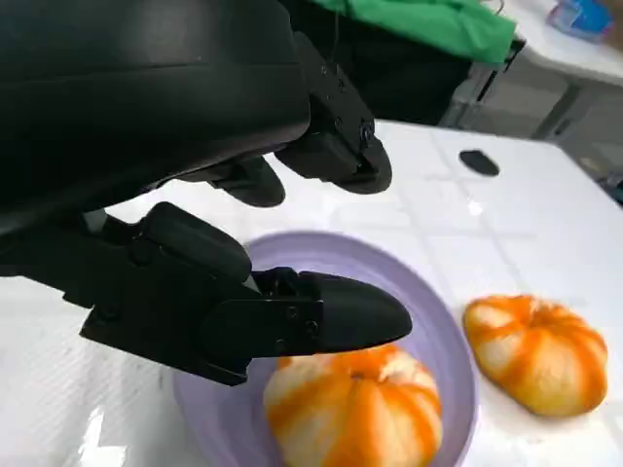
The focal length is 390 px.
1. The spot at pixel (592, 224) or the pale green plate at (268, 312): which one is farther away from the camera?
no pale green plate in view
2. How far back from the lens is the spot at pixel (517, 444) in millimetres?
~249 millimeters
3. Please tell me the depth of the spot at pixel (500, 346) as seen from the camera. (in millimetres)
~263 millimeters
